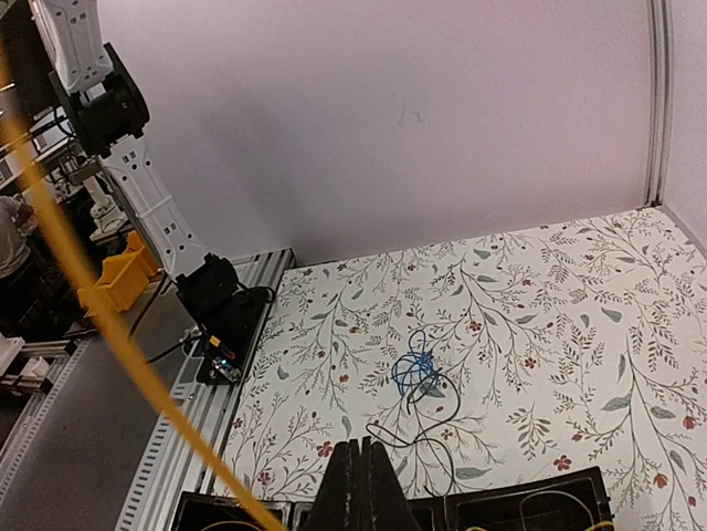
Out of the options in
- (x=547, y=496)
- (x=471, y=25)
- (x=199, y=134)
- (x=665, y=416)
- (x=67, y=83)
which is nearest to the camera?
(x=547, y=496)

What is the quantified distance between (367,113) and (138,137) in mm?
344

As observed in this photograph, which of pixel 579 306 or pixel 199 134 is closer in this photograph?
pixel 579 306

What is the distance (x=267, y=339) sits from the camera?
1.805 ft

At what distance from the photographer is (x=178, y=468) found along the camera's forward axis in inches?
15.46

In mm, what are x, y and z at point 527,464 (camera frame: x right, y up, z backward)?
(166, -192, -300)

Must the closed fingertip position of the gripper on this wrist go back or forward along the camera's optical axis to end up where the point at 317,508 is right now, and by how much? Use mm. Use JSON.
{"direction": "back", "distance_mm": 30}

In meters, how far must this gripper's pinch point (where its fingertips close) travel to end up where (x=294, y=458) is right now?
0.337

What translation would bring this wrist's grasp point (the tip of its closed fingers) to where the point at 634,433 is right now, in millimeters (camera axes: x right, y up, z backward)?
(278, -117, -184)

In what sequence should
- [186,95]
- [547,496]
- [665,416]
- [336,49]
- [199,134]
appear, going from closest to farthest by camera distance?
[547,496], [665,416], [336,49], [186,95], [199,134]

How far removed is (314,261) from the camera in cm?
76.0

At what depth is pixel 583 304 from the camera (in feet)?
1.400

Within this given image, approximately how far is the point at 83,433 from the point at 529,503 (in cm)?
64.0

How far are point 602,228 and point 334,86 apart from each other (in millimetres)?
490

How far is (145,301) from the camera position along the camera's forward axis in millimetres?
745

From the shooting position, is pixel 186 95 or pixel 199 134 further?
pixel 199 134

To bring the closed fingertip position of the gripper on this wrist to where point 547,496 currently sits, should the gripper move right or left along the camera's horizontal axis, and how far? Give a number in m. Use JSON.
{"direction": "right", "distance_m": 0.141}

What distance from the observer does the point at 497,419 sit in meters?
0.349

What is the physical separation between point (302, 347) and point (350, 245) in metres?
0.267

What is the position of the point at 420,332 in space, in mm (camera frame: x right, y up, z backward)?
(85, -90, -481)

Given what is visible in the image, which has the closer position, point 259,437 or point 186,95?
point 259,437

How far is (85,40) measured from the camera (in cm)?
26.4

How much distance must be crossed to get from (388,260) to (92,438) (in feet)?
1.900

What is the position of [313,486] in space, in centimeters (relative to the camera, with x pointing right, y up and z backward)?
(-4.3, -23.2, -34.5)

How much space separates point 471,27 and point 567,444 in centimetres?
54.8

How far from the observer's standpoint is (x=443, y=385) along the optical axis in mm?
405

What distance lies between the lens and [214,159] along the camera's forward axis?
25.29 inches
